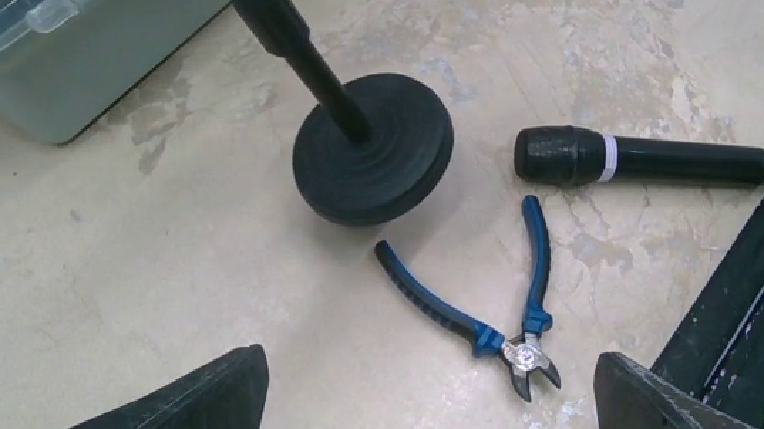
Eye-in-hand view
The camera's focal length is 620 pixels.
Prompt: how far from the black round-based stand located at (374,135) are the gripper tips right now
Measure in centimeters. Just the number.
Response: 25.3

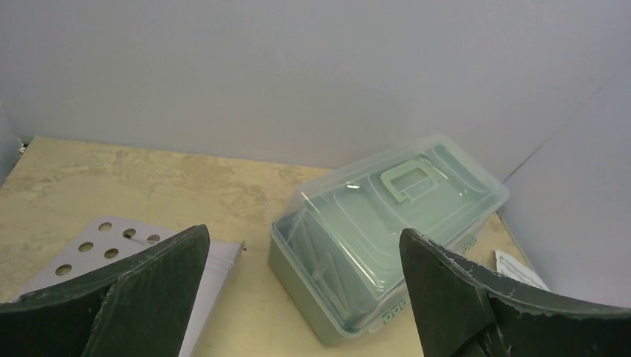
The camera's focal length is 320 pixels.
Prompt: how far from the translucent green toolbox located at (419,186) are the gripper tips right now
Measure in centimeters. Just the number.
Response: 41.8

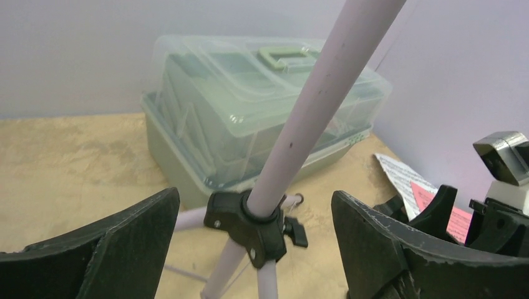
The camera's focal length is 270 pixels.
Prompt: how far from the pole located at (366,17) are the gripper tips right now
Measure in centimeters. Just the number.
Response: 9.9

